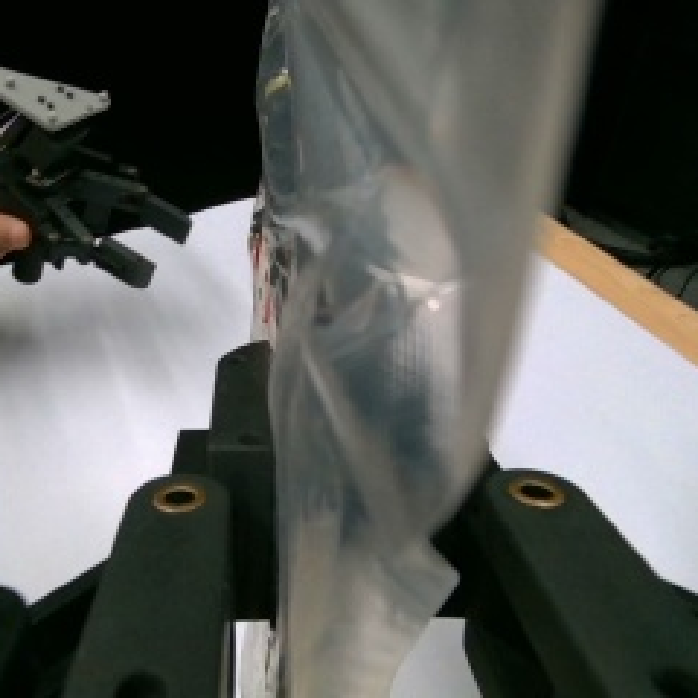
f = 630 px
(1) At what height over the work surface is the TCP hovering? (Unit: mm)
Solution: About 265 millimetres
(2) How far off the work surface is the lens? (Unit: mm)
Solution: About 347 millimetres
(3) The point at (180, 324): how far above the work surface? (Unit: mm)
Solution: About 0 millimetres
